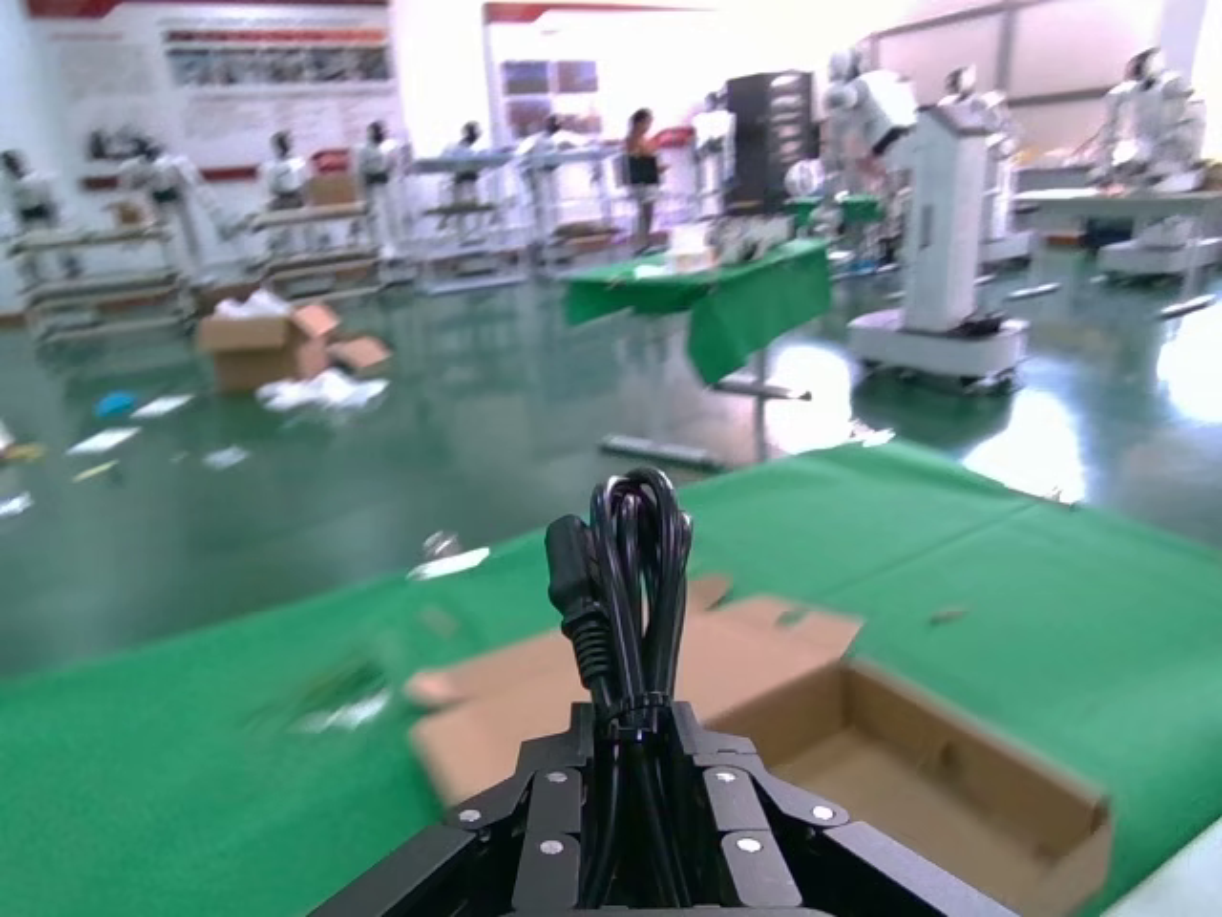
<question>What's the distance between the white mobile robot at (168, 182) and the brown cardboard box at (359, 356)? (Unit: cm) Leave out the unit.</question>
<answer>337.4</answer>
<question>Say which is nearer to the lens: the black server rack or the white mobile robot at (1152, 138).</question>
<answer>white mobile robot</answer>
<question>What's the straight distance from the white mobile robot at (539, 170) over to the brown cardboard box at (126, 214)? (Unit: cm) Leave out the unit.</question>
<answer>359.7</answer>
